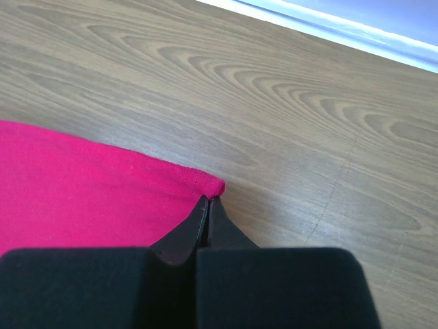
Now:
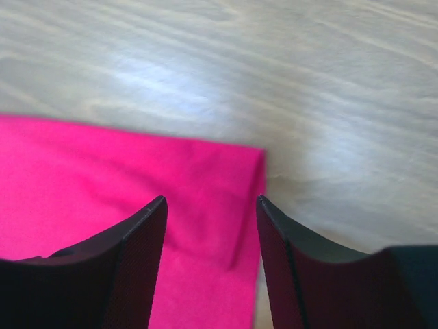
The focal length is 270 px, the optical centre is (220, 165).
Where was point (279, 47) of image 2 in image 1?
[289, 187]
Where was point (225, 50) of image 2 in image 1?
[249, 186]
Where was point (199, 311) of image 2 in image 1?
out of view
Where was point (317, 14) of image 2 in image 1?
[315, 167]
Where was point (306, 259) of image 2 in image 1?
on the gripper
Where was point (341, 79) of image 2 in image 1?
[335, 212]
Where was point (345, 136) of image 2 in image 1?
hidden
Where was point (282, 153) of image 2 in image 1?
hidden
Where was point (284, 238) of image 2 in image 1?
on the gripper
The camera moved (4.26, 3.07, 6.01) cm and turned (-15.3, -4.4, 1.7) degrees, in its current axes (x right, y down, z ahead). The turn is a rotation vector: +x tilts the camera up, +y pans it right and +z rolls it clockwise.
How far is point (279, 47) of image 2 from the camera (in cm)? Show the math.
Same point in image 1: (289, 187)
Lens distortion: small
Corrected for the turn = (289, 187) rotated by (15.3, 4.4, -1.7) degrees = (312, 111)
Disparity in y = 111 - 47 = 64 px
Pixels from centre = 111 - 165 = -54 px
Depth = (focal length * move down - pixels from centre * move ahead) / disparity = (270 * 3.07 - (-54) * 6.01) / 64 = (828.9 - (-324.54)) / 64 = 1153.44 / 64 = 18.0 cm
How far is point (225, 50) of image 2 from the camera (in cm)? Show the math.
Same point in image 1: (249, 186)
Lens distortion: small
Corrected for the turn = (249, 186) rotated by (15.3, 4.4, -1.7) degrees = (270, 112)
Disparity in y = 112 - 50 = 62 px
Pixels from centre = 112 - 165 = -53 px
Depth = (focal length * move down - pixels from centre * move ahead) / disparity = (270 * 3.07 - (-53) * 6.01) / 62 = (828.9 - (-318.53)) / 62 = 1147.43 / 62 = 18.5 cm
